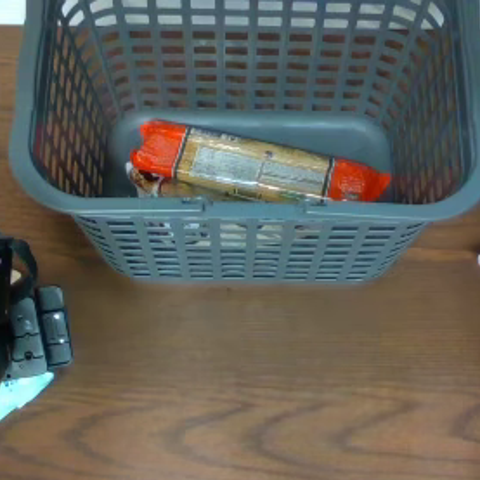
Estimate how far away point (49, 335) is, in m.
0.65
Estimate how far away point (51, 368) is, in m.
0.65
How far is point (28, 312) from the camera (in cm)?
62.2
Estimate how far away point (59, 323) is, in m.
0.65
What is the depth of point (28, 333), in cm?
62.5
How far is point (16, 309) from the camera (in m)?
0.62
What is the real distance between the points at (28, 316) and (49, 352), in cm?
4.3
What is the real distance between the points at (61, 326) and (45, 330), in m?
0.01
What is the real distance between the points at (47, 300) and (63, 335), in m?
0.03
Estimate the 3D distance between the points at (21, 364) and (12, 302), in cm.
5.1
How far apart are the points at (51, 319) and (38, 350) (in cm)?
3.0
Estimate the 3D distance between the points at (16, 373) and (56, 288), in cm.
7.6
